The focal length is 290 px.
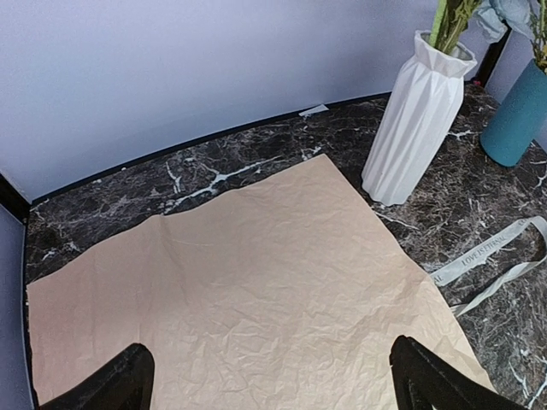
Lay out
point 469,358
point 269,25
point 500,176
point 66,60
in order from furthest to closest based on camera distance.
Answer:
point 500,176
point 269,25
point 66,60
point 469,358

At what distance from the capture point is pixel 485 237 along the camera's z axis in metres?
0.371

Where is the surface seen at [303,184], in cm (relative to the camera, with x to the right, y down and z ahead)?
(5.5, -3.2, 42.8)

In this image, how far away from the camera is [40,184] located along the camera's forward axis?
43.2 cm

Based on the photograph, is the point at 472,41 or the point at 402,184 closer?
the point at 402,184

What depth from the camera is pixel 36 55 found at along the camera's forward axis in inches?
10.72

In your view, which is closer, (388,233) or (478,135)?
(388,233)

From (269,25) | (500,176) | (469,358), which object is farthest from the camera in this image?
(500,176)

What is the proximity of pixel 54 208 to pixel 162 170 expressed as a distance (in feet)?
0.689

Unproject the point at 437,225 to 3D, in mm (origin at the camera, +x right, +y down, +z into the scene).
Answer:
(254, 30, 385)

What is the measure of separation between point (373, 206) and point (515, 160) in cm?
35.2

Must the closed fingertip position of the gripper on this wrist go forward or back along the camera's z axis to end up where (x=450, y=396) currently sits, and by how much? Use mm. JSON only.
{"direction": "back", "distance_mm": 39}

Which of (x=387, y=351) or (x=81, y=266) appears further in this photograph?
(x=81, y=266)

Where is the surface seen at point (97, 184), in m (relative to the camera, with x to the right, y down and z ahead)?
(-0.284, -0.035, 0.436)

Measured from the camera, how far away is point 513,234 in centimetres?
37.0

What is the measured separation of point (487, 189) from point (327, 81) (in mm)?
359

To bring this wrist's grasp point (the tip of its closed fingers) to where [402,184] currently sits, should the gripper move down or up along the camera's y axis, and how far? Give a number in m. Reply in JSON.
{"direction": "up", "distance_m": 0.082}

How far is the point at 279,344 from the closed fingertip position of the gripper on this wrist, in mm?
233

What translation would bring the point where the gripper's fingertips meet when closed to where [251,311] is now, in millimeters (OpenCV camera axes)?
(-19, 68, 233)

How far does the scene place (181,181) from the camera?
0.436 m

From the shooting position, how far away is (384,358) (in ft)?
0.929

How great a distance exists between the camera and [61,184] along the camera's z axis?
1.497 ft

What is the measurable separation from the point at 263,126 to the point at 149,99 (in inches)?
7.82

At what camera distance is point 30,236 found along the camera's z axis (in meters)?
0.382

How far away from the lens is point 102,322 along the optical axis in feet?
0.989

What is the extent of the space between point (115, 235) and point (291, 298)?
0.247m

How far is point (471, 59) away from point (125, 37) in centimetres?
41.6
